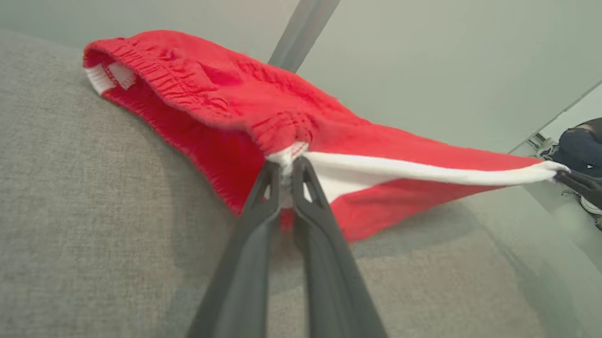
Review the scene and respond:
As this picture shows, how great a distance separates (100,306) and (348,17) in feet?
1.999

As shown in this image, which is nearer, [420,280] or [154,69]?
[154,69]

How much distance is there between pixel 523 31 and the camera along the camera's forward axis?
71.0 centimetres

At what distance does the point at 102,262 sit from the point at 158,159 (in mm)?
71

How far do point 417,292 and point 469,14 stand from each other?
0.683 meters

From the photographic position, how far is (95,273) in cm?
11.8

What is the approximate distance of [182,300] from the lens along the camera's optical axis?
5.14 inches

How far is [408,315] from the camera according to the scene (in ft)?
0.654

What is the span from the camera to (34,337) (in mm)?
95

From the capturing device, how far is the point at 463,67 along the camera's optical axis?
77.7 centimetres

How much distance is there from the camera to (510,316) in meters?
0.264

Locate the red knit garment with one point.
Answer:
(217,89)

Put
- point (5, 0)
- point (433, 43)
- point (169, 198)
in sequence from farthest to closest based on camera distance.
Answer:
point (433, 43)
point (5, 0)
point (169, 198)

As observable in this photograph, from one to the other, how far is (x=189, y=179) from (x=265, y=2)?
0.441 m

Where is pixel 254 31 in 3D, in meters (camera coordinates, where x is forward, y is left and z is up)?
(0.530, 0.087, 0.261)

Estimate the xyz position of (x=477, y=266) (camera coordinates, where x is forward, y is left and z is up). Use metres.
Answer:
(0.289, -0.166, -0.092)

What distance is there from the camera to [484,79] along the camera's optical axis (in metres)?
0.841

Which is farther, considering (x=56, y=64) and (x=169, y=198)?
(x=56, y=64)
